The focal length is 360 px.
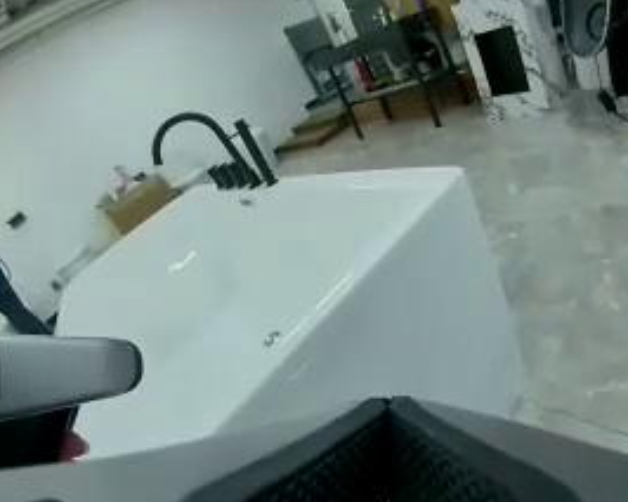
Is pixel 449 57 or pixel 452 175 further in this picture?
pixel 449 57

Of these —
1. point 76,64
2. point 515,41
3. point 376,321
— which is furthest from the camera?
point 76,64

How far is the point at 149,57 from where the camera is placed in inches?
139.86

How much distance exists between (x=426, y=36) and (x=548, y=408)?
312.7cm

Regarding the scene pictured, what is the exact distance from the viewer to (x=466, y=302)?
0.529m

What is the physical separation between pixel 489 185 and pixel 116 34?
13.306 ft

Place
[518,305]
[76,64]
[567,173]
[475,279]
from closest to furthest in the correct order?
[475,279]
[518,305]
[567,173]
[76,64]

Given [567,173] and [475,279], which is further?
[567,173]

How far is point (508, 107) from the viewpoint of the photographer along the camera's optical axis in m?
1.944

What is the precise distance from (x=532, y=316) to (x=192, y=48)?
4.393 metres

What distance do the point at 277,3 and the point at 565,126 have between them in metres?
4.232

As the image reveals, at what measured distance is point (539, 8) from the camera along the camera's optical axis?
61.58 inches

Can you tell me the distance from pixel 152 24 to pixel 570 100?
4.210 m

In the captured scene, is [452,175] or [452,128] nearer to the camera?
[452,175]

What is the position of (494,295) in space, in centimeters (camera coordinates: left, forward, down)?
(-32.4, 58.6, 8.7)

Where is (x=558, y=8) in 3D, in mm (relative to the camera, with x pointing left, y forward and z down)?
(-1616, 1725, -1681)

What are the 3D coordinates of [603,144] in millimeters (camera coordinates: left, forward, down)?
(-1295, 1222, -474)

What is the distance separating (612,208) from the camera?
93.6cm

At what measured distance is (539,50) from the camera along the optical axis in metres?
1.606

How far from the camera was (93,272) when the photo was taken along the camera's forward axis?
1381mm

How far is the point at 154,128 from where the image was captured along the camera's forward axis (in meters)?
3.711

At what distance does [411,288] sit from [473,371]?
0.266m

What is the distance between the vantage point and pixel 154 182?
3303mm
